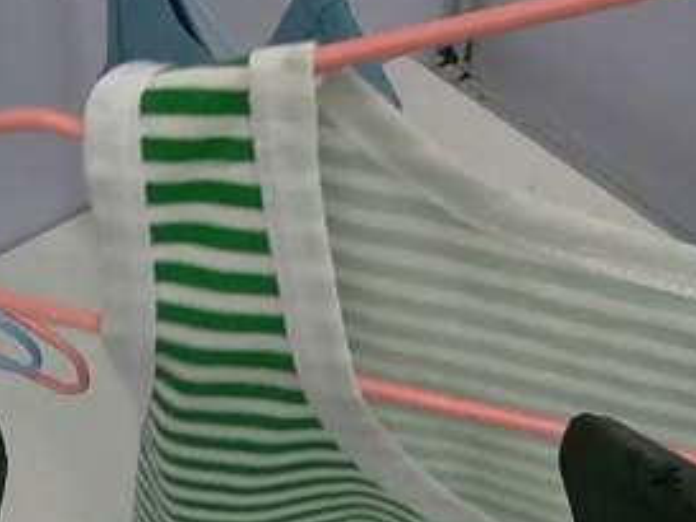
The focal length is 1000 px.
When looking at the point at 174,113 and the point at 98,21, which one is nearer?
the point at 174,113

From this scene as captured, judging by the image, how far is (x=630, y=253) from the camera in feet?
0.65

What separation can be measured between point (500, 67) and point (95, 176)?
892mm

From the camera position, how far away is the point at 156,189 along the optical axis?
0.635 ft

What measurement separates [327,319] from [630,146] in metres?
0.81

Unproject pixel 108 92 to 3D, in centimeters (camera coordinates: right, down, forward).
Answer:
(-4.6, -3.2, 18.9)

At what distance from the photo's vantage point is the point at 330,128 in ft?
0.62

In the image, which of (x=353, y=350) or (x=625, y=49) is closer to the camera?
(x=353, y=350)

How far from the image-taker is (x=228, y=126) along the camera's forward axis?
18.7 centimetres

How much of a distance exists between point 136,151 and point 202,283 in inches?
1.19

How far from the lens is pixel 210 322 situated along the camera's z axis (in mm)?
207

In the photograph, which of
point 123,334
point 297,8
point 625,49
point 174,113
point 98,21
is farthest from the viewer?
point 625,49

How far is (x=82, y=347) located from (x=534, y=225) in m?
0.61

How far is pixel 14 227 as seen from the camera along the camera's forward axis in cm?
80.7

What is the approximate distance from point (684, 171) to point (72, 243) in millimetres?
547

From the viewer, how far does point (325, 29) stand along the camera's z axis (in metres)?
0.40

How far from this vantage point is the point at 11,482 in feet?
2.18

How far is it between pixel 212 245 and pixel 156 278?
15 millimetres

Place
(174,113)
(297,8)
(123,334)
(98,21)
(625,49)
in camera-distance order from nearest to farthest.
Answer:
(174,113) → (123,334) → (297,8) → (98,21) → (625,49)

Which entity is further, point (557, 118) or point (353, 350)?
point (557, 118)

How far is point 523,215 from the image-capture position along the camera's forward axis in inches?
7.66

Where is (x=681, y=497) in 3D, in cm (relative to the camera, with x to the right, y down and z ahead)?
(3.7, 2.7, 11.1)

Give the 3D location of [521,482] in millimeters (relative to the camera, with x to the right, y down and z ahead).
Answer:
(40, 51, 228)
